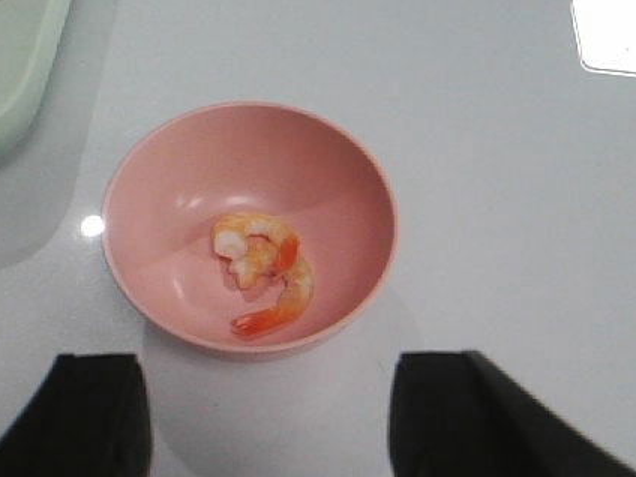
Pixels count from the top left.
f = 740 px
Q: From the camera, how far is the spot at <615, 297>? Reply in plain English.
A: The camera sees the spot at <615, 297> at a depth of 0.399 meters.
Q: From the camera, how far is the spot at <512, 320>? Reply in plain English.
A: The camera sees the spot at <512, 320> at a depth of 0.385 meters.
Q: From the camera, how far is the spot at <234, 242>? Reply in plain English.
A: The camera sees the spot at <234, 242> at a depth of 0.368 meters.
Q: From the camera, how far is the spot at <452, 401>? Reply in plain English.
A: The camera sees the spot at <452, 401> at a depth of 0.104 meters.
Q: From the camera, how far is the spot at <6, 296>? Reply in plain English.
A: The camera sees the spot at <6, 296> at a depth of 0.364 meters.
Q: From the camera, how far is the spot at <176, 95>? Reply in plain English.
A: The camera sees the spot at <176, 95> at a depth of 0.442 meters.
